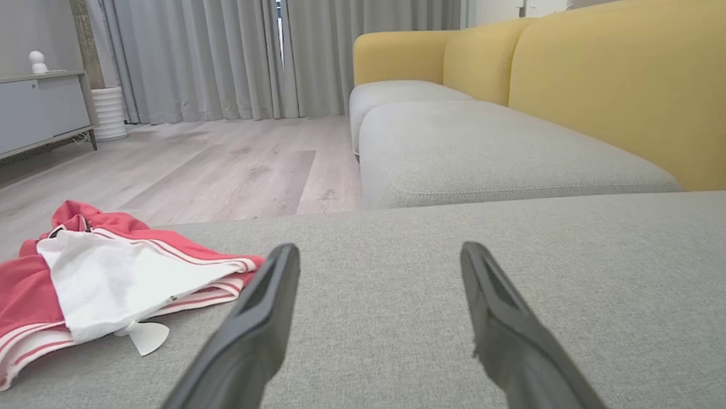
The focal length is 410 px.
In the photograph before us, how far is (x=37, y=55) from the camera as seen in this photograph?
2523 millimetres

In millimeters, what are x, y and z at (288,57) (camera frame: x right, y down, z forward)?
(-637, -1254, 3611)

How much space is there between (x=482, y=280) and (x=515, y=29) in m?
1.854

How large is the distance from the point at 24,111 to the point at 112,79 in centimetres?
164.0

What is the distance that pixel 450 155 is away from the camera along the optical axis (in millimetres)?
802

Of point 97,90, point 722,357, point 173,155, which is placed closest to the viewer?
point 722,357

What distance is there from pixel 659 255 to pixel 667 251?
1.3 cm

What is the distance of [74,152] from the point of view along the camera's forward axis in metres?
2.707

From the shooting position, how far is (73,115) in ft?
8.283

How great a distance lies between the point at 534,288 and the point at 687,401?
0.117m

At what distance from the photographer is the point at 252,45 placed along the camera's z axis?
3.564m

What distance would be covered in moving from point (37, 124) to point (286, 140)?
4.451 ft

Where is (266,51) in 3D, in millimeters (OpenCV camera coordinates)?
(-818, -1294, 3585)

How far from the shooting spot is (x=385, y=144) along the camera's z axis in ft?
3.354

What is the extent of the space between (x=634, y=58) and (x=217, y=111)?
11.283ft

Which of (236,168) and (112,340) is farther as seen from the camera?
(236,168)

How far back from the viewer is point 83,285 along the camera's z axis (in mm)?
294

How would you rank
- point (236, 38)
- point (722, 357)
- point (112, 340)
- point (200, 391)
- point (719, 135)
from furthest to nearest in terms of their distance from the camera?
point (236, 38) → point (719, 135) → point (112, 340) → point (722, 357) → point (200, 391)

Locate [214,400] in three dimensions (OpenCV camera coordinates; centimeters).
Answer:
(-2.3, 3.1, 6.4)

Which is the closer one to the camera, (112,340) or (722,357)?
(722,357)

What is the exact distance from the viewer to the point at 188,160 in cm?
240.5

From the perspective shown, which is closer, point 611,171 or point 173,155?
point 611,171

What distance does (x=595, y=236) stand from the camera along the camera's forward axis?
1.268 feet
